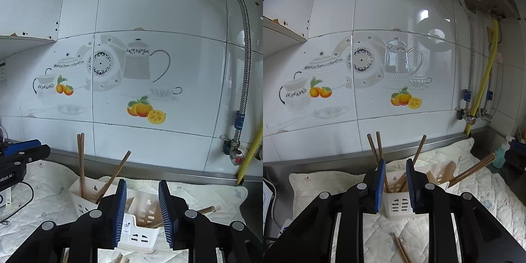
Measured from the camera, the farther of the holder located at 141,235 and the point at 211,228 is the holder located at 141,235.
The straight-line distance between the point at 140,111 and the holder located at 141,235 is 28.8 cm.
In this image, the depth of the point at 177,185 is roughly 41.1 cm.
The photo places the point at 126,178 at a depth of 44.9 cm.
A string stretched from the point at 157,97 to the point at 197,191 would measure 28.2 cm.
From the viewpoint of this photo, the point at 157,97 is 37.9 cm away.
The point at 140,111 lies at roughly 40.2 cm from the camera.
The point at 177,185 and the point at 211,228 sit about 37.6 cm from each other.
